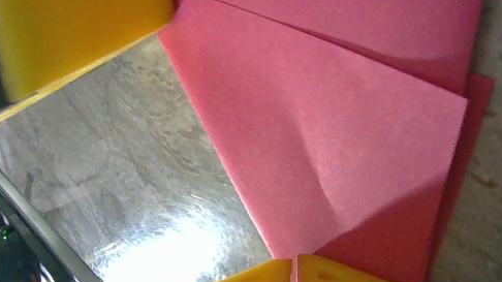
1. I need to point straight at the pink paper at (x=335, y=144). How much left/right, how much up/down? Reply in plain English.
0.7cm right and 3.6cm up to line up with the pink paper at (x=335, y=144).
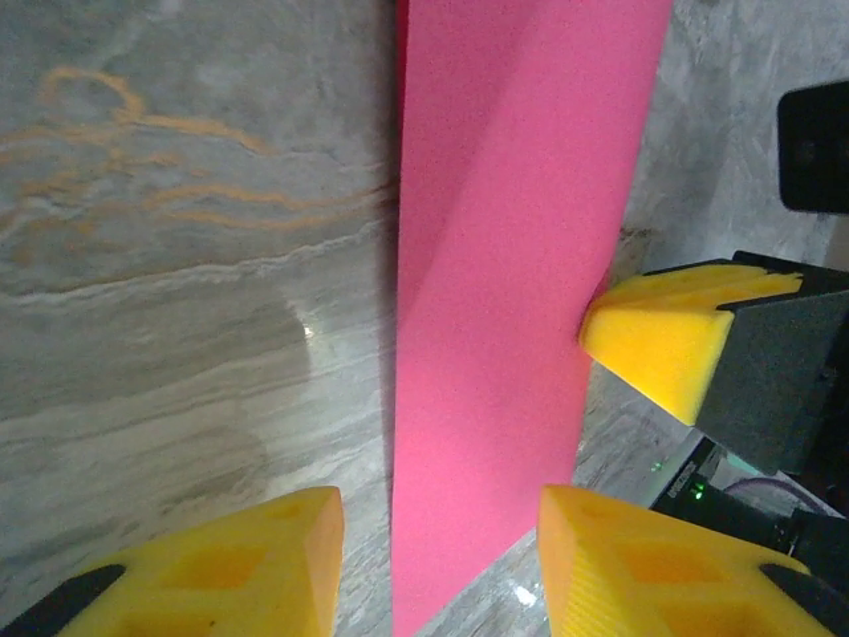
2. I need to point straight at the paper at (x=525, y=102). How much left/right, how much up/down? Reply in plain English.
1.8cm right and 6.6cm up to line up with the paper at (x=525, y=102).
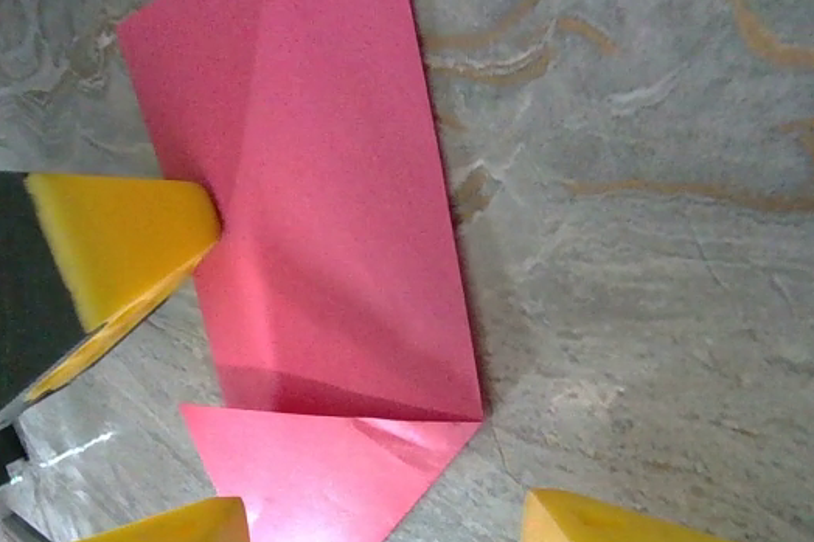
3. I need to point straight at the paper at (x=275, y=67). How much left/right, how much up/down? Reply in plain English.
2.1cm left and 6.1cm up to line up with the paper at (x=275, y=67).
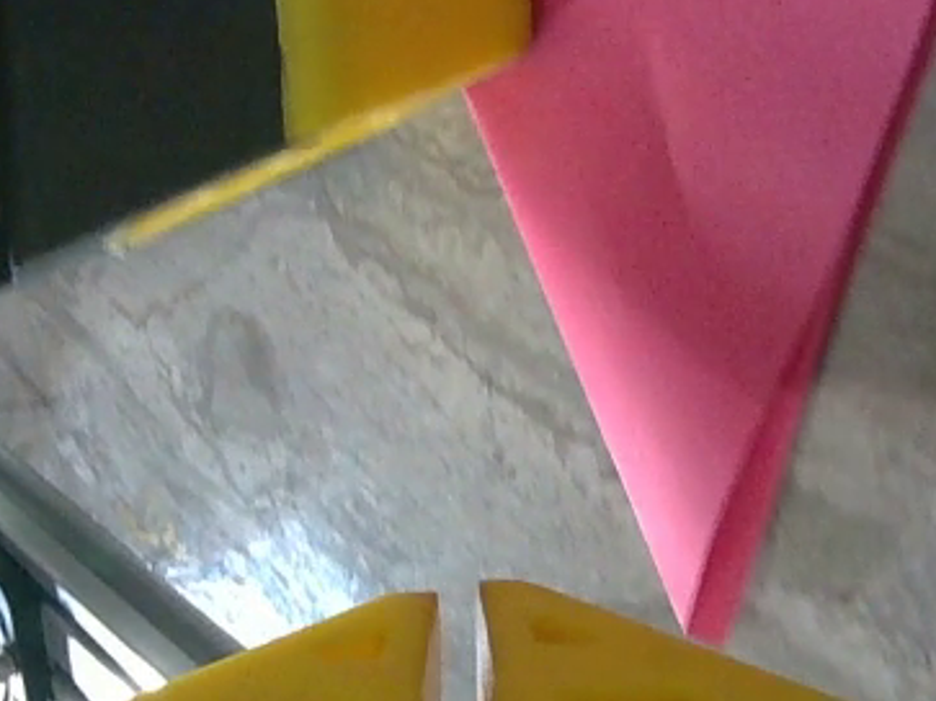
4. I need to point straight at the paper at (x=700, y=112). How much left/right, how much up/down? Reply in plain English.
2.9cm right and 3.6cm up to line up with the paper at (x=700, y=112).
